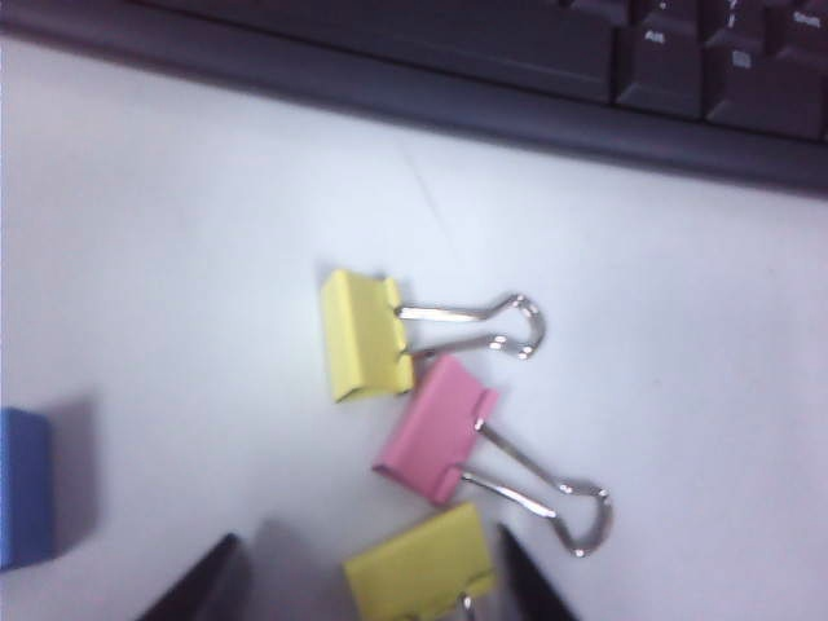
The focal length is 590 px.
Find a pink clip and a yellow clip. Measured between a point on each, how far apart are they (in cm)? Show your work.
Pink clip: at (423, 456), depth: about 10.7 cm
Yellow clip: at (415, 575), depth: about 10.1 cm
Difference in the image plane: about 1.9 cm
Depth difference = 10.7 - 10.1 = 0.6 cm
Total distance = sqrt(difference in the image plane^2 + depth difference^2) = sqrt(1.9^2 + 0.6^2) = 2.0 cm
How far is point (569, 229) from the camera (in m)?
0.141
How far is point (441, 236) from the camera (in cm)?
13.4
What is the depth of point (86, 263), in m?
0.117
